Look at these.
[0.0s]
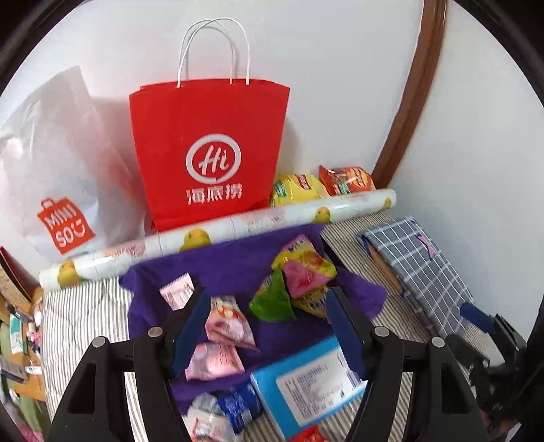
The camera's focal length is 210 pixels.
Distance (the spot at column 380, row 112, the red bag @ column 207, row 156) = 52 centimetres
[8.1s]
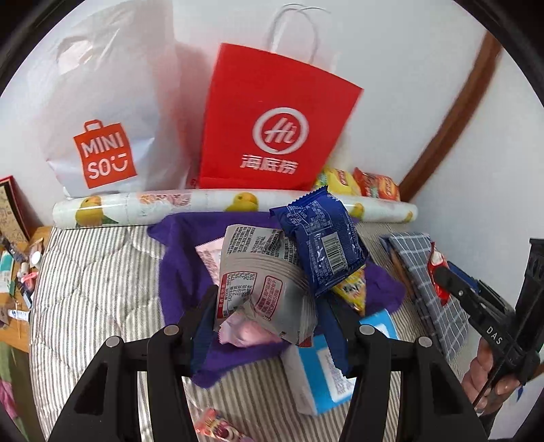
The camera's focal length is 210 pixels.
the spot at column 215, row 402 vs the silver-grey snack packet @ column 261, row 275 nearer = the silver-grey snack packet @ column 261, row 275
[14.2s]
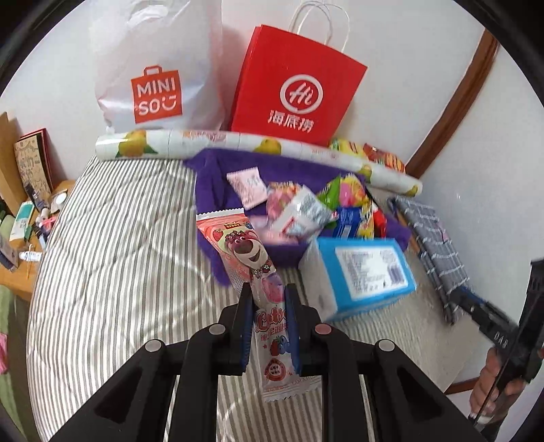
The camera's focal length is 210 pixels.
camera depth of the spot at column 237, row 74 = 35 centimetres
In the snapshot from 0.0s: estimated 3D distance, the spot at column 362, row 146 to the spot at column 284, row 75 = 35 centimetres
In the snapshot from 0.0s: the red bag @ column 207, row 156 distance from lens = 28 centimetres
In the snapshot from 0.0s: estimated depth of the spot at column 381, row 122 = 50 centimetres
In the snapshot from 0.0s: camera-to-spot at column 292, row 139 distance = 45 centimetres
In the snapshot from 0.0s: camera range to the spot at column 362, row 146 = 55 centimetres
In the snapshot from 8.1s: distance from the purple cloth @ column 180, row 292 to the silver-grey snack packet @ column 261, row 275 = 16 centimetres
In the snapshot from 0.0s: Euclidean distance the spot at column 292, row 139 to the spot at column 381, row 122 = 31 centimetres
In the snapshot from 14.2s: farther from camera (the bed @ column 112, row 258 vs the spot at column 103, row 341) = the bed @ column 112, row 258
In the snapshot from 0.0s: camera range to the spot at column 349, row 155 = 56 centimetres
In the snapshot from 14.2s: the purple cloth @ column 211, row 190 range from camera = 26 centimetres
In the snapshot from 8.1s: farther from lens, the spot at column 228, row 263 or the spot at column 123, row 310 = the spot at column 123, row 310
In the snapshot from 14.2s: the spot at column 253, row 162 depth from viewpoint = 36 centimetres
